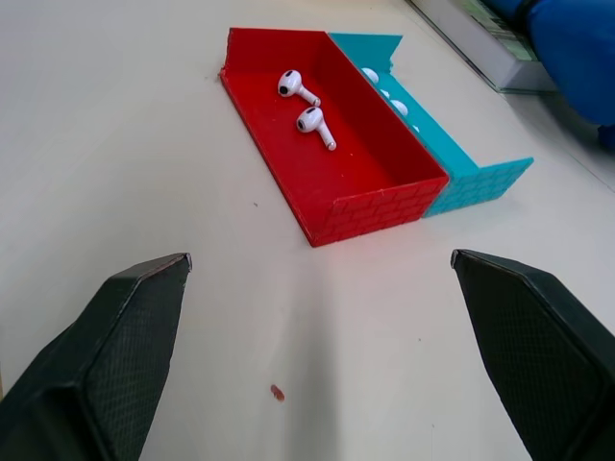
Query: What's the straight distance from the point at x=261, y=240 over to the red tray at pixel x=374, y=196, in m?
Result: Just about 0.058 meters.
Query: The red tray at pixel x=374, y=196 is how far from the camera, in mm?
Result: It's about 177 millimeters away.
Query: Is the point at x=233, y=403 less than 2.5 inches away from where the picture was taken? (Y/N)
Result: N
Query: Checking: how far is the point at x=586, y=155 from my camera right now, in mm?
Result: The depth is 349 millimeters.
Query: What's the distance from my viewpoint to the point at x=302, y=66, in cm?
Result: I'd estimate 28.5 centimeters.
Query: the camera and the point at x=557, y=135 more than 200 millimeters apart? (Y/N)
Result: Y
